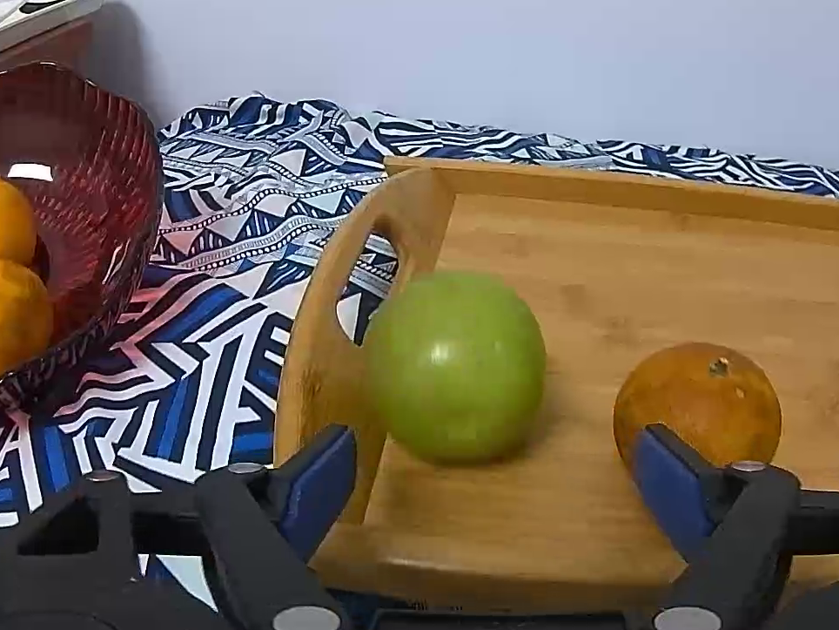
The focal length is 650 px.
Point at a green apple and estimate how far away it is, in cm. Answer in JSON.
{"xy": [454, 365], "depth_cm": 18.0}
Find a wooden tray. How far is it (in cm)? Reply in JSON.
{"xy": [679, 243], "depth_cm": 33.4}
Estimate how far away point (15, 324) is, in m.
0.216
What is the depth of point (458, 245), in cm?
32.3
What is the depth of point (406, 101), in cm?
56.7
